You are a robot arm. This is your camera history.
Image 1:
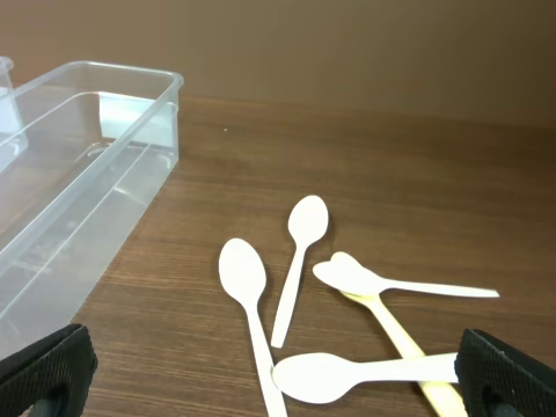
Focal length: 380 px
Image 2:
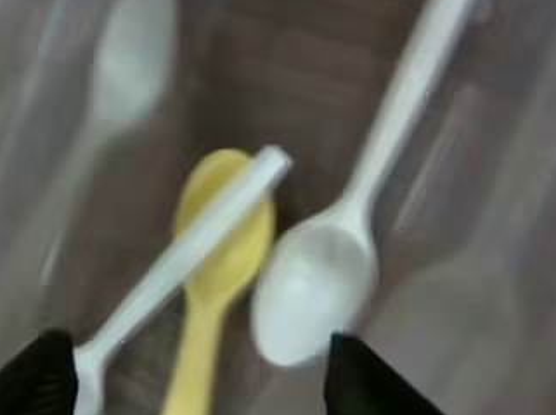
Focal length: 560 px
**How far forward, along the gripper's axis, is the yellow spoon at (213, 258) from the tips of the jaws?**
The yellow spoon at (213, 258): 9.5 cm.

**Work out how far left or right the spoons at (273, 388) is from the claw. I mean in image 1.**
Looks like 0.2 cm left.

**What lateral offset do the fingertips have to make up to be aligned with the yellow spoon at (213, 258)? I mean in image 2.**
Something like 0.5 cm right.

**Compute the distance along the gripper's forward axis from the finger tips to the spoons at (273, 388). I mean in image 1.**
Approximately 10.0 cm.

